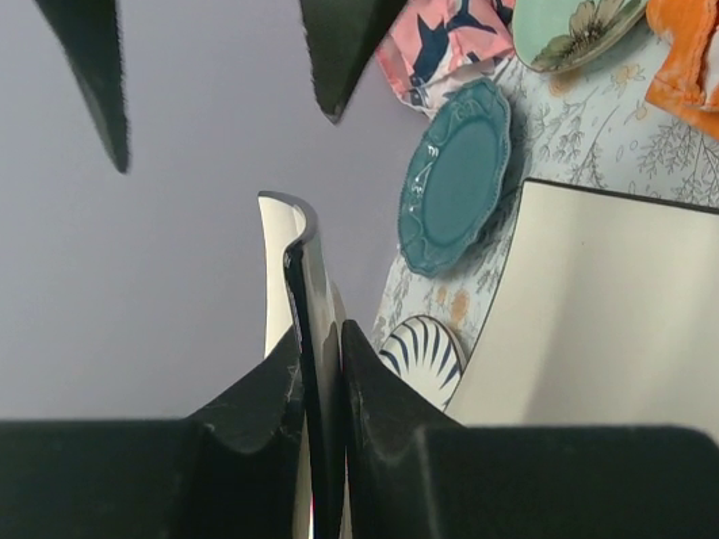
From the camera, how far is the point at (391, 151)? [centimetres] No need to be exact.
68
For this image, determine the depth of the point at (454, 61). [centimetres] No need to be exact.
56
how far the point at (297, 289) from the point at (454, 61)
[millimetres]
523
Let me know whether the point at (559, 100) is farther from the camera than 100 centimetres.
no
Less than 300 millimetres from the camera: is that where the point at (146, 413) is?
no
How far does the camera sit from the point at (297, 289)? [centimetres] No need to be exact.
10
